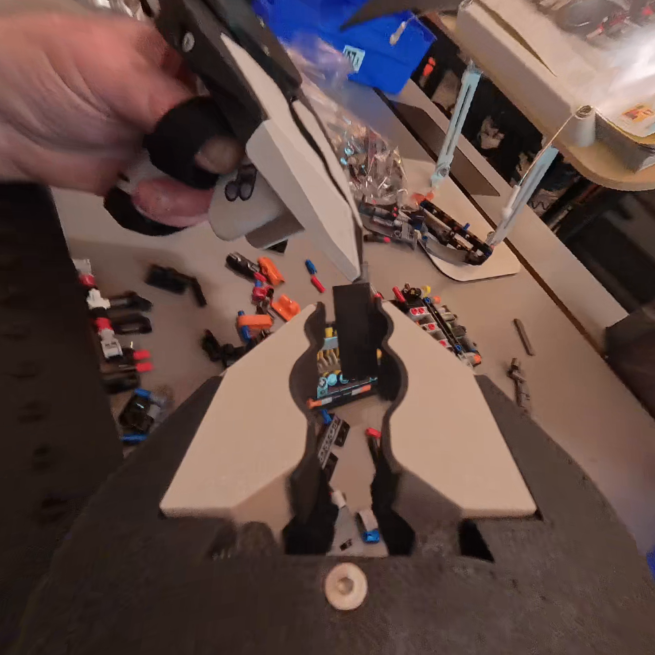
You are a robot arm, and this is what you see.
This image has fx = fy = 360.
Prompt: What's the z-distance of the spot at pixel column 290, row 543 from the camera? (Unit: mm) Use a full sentence.
Response: The spot at pixel column 290, row 543 appears at a camera distance of 186 mm.

Prompt: Need the farther of the spot at pixel column 258, row 495 and the spot at pixel column 327, row 465 from the camera. Use a full sentence.
Response: Checking the spot at pixel column 258, row 495 against the spot at pixel column 327, row 465, the farther from the camera turns out to be the spot at pixel column 327, row 465.

Prompt: How far is the spot at pixel column 49, row 167 from me, looking through this camera? (Unit: mm) Use a full sentence.
Response: The camera sees the spot at pixel column 49, row 167 at a depth of 194 mm.

Prompt: Can you tell how far the spot at pixel column 442, row 514 is from the camera? (Unit: mm) Use a full sentence.
Response: The camera's distance to the spot at pixel column 442, row 514 comes out to 62 mm.

Prompt: Estimate how far from the lens the spot at pixel column 9, row 419 is. (Unit: mm) Use a full sentence.
Response: Looking through the camera, the spot at pixel column 9, row 419 is about 160 mm away.

